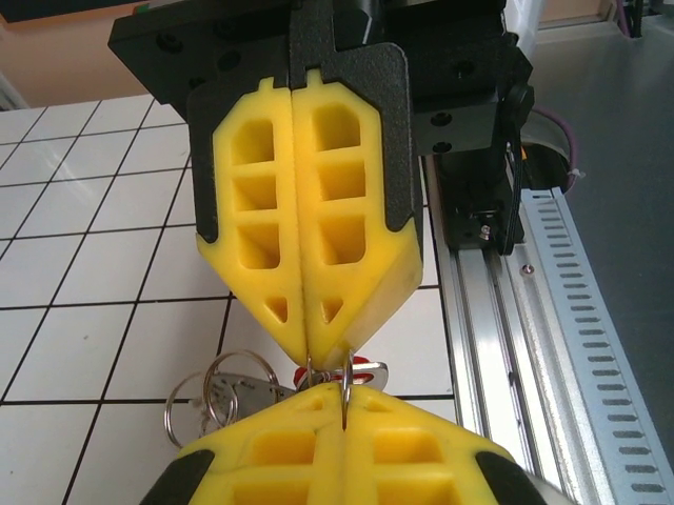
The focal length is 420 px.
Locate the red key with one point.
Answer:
(370, 367)

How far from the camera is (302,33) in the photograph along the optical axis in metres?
0.093

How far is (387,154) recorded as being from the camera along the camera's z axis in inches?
3.44

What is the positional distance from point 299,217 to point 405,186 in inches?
0.94

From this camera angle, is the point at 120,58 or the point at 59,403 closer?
the point at 120,58

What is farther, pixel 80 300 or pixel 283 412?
pixel 80 300

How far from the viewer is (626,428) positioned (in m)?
0.287

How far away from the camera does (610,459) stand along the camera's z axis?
0.277 metres

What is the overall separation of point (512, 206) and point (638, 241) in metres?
0.114

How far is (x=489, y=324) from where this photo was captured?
1.145 feet

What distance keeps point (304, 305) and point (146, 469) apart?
0.308 meters

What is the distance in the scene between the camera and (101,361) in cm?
38.2

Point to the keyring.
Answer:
[345,371]

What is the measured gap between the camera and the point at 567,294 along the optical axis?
1.158 ft

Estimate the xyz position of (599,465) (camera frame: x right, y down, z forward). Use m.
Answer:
(0.177, 0.141, 0.276)

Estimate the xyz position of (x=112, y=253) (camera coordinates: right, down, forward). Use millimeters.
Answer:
(-250, -2, 465)

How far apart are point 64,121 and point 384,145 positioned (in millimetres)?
744

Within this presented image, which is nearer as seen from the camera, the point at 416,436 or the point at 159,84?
the point at 416,436

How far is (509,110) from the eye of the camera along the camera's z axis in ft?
1.100
